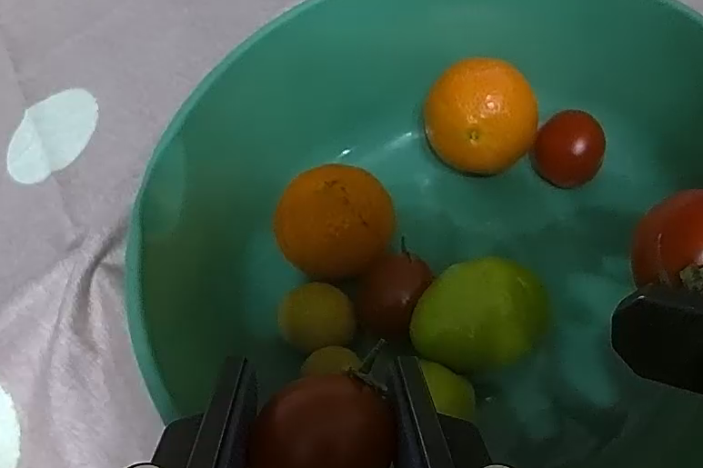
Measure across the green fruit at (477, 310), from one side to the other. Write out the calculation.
Real span: about 3.4 cm
Edges: (468, 261), (489, 368)
Span in pixels = sqrt((489 - 468)^2 + (368 - 261)^2) = 109 px
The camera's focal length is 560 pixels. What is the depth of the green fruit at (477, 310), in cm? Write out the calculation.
Distance = focal length * real span / span in pixels = 560 * 3.4 / 109 = 17.5 cm
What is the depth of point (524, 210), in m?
0.215
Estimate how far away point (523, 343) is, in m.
0.162
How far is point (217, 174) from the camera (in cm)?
18.7
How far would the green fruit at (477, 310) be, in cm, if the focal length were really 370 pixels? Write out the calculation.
Distance = focal length * real span / span in pixels = 370 * 3.4 / 109 = 11.5 cm
